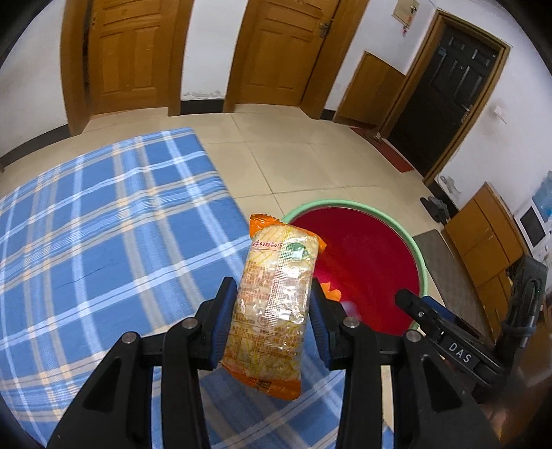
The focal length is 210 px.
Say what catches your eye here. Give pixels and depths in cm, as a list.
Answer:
- orange-ended snack packet (279, 256): 11.2 cm
- blue plaid table (104, 225): 17.0 cm

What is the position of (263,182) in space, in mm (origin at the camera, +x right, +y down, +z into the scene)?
(-52, -244, 1113)

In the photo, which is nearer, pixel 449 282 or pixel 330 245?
pixel 330 245

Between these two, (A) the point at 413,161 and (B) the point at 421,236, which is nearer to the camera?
(B) the point at 421,236

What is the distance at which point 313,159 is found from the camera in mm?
1391

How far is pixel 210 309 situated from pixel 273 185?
1063 mm

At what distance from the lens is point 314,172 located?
129.6cm

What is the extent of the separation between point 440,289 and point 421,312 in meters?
1.26

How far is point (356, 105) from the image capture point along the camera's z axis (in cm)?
187.4

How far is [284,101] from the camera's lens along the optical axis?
1876 millimetres

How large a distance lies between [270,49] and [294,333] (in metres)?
2.01

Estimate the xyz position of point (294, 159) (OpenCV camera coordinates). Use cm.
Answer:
(13.6, -44.8, 132.6)

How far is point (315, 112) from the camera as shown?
6.035 ft

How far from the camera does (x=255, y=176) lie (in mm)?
1124

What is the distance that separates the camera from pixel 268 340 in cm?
9.2

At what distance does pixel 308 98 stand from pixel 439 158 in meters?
1.50

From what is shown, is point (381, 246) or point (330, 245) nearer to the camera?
point (381, 246)

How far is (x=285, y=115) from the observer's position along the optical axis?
1.75 meters
